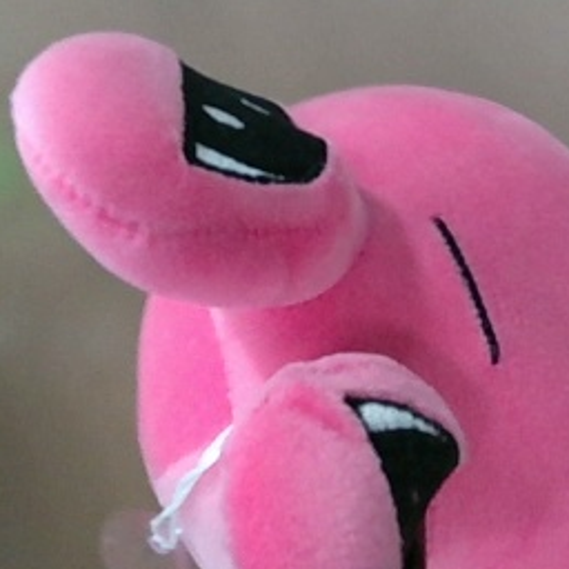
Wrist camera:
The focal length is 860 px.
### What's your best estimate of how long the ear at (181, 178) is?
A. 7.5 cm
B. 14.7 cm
A

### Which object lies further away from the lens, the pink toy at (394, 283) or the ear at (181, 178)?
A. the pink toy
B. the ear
A

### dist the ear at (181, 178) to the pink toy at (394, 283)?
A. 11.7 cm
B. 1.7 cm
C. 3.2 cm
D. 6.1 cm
D

